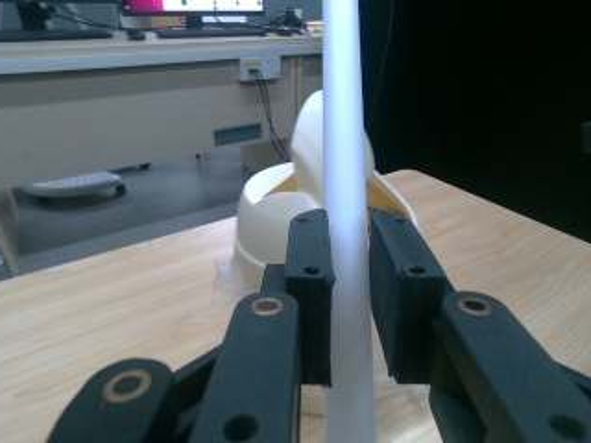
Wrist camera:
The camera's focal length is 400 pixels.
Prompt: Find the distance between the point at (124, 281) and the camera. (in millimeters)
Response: 457 millimeters.

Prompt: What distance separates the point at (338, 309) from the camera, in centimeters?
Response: 10 centimeters.

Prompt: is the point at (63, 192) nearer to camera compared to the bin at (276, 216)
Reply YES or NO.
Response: NO.

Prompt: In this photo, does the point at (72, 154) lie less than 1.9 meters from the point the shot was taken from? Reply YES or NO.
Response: YES.

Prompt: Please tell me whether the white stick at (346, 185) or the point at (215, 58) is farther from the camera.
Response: The point at (215, 58).

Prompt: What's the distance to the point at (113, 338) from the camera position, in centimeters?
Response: 38 centimeters.

